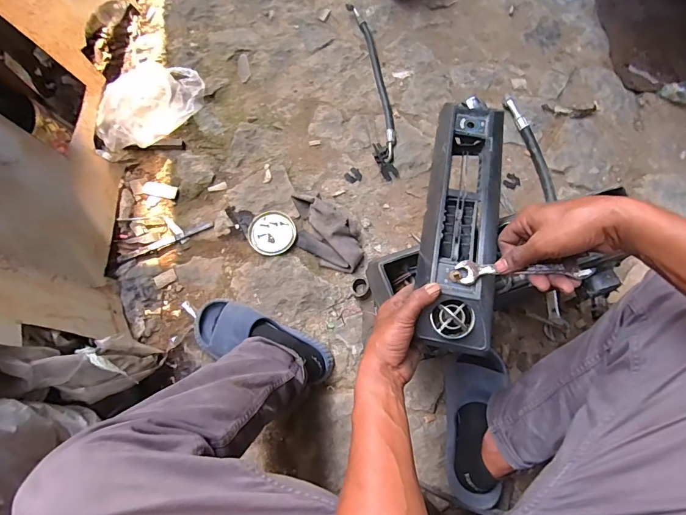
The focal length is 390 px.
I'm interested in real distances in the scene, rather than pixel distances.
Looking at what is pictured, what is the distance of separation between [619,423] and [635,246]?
195 mm

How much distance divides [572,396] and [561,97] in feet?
2.67

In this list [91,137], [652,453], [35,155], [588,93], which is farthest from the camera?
[588,93]

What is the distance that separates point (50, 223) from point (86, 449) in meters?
0.56

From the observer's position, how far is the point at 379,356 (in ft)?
1.49

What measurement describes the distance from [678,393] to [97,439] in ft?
1.84

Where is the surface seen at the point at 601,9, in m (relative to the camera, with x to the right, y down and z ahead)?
(0.714, -0.686, 1.076)

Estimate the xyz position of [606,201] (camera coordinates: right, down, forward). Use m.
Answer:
(0.251, -0.053, 0.370)

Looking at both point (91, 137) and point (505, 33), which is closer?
point (91, 137)

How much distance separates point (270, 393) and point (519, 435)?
1.254 ft

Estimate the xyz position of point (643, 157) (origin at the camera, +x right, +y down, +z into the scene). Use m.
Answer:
(0.755, -0.251, 0.977)

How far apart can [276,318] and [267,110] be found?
0.54 m

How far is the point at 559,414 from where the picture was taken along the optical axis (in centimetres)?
54.5

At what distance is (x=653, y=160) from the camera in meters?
0.98

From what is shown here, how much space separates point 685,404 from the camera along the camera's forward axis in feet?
1.28

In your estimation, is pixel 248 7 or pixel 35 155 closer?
pixel 35 155

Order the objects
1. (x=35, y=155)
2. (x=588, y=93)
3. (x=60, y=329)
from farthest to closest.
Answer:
(x=588, y=93)
(x=35, y=155)
(x=60, y=329)

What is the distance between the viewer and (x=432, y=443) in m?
0.74

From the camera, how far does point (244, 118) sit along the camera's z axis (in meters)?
0.99

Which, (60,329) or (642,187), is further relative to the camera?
(642,187)

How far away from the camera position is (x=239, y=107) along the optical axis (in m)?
1.00

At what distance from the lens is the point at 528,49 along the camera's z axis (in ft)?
3.54

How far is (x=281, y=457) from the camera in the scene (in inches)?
29.48
